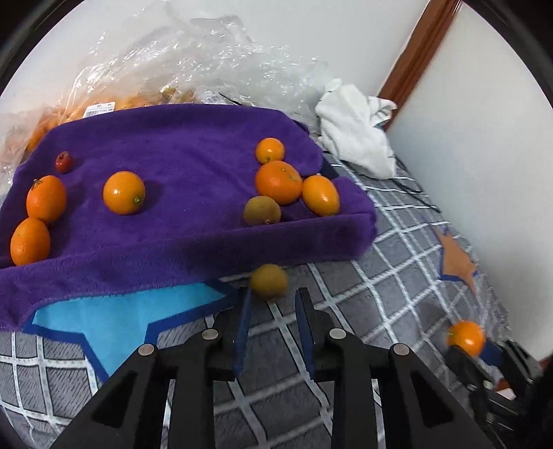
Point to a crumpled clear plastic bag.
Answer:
(193, 58)

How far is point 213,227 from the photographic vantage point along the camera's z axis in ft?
0.51

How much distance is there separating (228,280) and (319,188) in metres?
0.11

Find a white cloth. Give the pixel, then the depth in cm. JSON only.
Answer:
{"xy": [356, 131], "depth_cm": 26.4}

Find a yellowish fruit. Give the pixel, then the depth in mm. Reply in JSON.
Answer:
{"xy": [268, 280], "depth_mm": 123}

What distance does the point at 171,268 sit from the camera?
0.353ft

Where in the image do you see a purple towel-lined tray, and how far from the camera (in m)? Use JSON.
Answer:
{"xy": [193, 242], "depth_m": 0.105}

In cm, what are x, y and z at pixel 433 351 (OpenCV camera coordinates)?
(15.3, 10.8, 13.7)

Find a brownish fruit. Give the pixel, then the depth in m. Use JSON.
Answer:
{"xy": [262, 211], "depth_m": 0.150}

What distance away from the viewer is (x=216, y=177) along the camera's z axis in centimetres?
18.8

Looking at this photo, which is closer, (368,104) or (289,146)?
(289,146)

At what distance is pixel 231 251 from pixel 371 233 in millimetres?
132

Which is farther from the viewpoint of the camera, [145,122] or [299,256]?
[145,122]

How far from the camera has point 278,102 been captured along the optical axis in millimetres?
331

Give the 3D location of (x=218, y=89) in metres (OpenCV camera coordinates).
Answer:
(-0.082, -0.222, 0.252)

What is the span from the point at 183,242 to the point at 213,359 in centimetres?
6.0

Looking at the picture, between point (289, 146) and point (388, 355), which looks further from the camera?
point (289, 146)

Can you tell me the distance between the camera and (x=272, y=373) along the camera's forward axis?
108mm

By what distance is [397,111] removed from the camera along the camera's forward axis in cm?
44.4

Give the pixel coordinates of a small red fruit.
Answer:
(63, 162)

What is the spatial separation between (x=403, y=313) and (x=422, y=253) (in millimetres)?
99

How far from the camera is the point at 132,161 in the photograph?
0.559 feet

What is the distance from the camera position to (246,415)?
0.285ft
